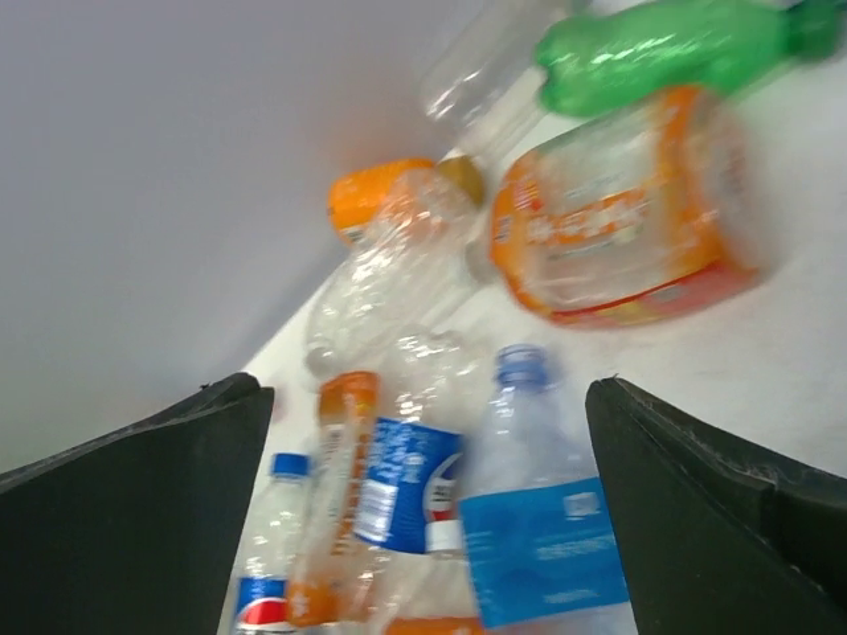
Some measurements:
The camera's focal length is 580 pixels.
Question: If the gripper's fingertips can go 60 cm, is the bottle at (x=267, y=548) too far away to reach in a straight line? Return a boolean.
Answer: False

Question: hey, in this photo is the bottle on the left or right side of the cap at (x=814, y=45)?
Answer: Left.

Question: Judging by the image, which way, down or up, should the bottle go to reach the cap at (x=814, y=45)?
Answer: Up.

